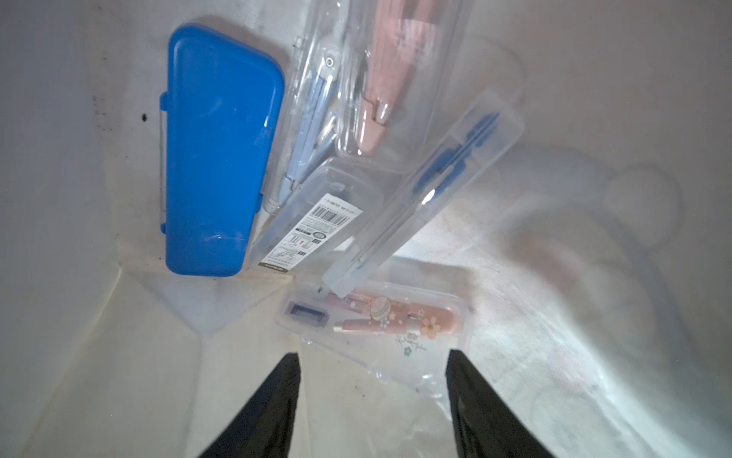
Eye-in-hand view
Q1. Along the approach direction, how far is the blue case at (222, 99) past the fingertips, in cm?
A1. 7.6 cm.

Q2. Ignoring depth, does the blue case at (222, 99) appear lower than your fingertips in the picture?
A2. No.

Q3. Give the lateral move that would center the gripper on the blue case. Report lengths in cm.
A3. 7.2 cm left, roughly.

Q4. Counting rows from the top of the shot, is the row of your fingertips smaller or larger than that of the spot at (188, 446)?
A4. The row number is smaller for the fingertips.

